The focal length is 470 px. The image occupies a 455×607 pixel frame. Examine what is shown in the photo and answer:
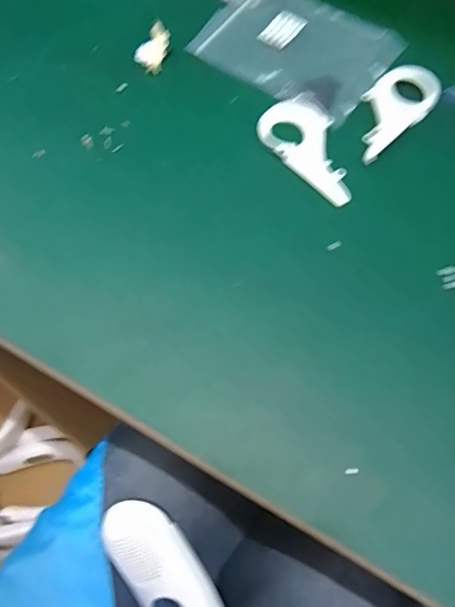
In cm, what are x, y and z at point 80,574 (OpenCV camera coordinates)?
(-11.1, 20.5, 34.5)

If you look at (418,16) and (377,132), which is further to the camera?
(418,16)

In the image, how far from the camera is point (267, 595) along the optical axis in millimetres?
365

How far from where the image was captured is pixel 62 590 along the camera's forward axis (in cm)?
34.0

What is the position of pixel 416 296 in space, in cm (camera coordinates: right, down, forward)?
(13.3, -0.5, 33.3)

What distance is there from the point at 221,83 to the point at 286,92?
0.177 ft

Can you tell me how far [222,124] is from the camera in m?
0.36

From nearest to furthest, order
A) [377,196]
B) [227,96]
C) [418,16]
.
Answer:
[377,196]
[227,96]
[418,16]

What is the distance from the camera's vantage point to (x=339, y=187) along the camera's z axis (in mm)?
339

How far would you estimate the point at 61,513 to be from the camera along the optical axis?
37.4 cm

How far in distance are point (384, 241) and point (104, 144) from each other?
224 millimetres

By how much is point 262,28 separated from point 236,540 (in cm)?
43.9

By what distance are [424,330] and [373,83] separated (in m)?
0.20

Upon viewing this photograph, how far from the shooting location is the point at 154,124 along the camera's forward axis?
0.37 meters

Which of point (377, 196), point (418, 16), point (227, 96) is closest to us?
point (377, 196)

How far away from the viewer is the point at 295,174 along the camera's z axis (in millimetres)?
346

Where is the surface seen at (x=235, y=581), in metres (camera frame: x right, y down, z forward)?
(0.007, 0.247, 0.408)

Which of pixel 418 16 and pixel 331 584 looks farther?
pixel 418 16

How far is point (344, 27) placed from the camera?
397 mm

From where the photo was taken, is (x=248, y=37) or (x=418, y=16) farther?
(x=418, y=16)

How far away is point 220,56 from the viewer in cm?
39.7

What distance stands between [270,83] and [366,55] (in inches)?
3.11

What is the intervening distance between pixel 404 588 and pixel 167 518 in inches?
6.38
